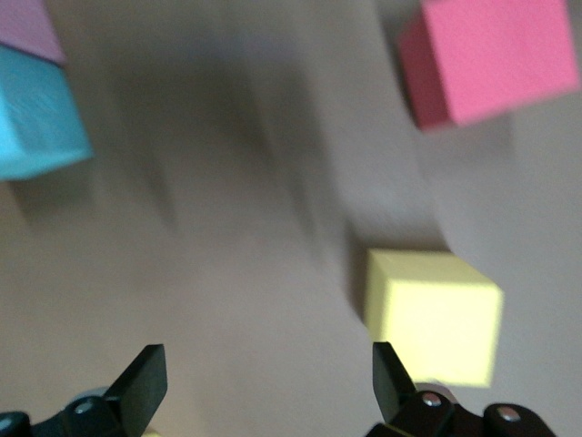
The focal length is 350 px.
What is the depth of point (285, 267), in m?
0.254
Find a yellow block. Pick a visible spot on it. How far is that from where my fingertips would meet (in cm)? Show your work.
Where the fingertips would meet: pixel (269, 348), depth ≈ 16.4 cm
Yellow block: pixel (432, 316), depth ≈ 18.9 cm
Forward = object depth - fingertip depth = 18.9 - 16.4 = 2.5 cm
Right of the fingertips ≈ 8.6 cm
Down from the fingertips ≈ -0.8 cm
Total distance = √(forward² + right² + down²) = √(2.5² + 8.6² + (-0.8)²) = 9.0 cm
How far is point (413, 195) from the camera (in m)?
0.240
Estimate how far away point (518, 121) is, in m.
0.227
